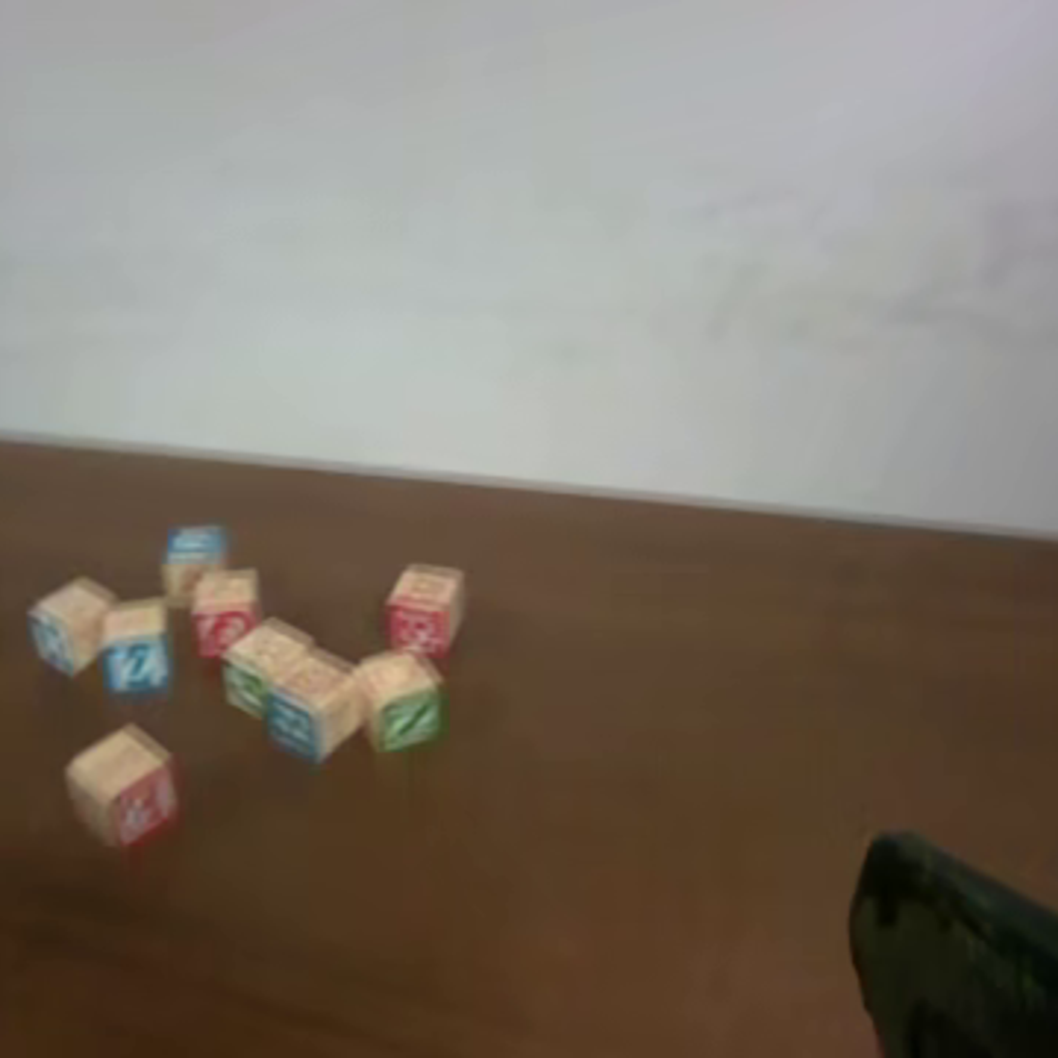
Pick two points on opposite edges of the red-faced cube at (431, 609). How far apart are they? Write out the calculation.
True size ≈ 3.8 cm
Edge pixels: (389, 609), (462, 609)
Apparent size = 462 − 389 = 73 px
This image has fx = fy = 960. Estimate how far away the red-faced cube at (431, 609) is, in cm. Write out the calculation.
Depth = focal length × true size ÷ apparent size = 960 × 3.8 ÷ 73 = 50.0 cm
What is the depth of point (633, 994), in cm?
32.5
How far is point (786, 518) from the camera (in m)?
0.599
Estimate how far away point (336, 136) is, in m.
0.568
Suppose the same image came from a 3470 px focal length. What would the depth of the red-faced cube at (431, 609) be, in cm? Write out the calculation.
Depth = focal length × true size ÷ apparent size = 3470 × 3.8 ÷ 73 = 180.6 cm
